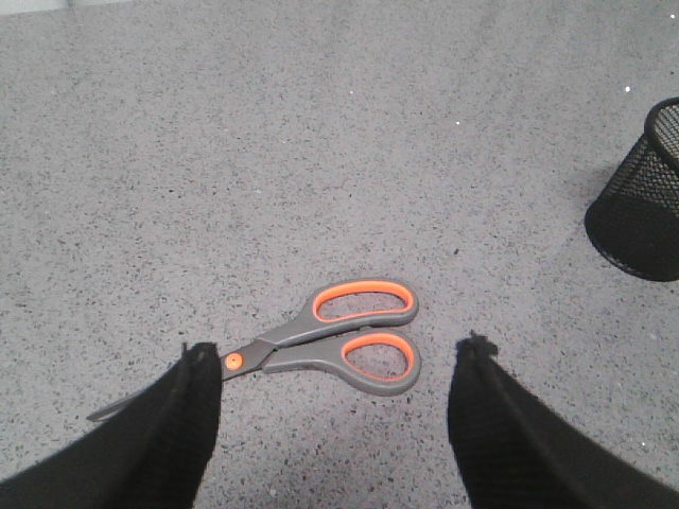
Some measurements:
(1) does the gripper need to shift right to line up with the scissors near x=305, y=344
Format: JSON
Solution: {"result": false}
(2) Please report the distance between the lens and the scissors near x=305, y=344. [cm] Format: JSON
Solution: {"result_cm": 31.9}
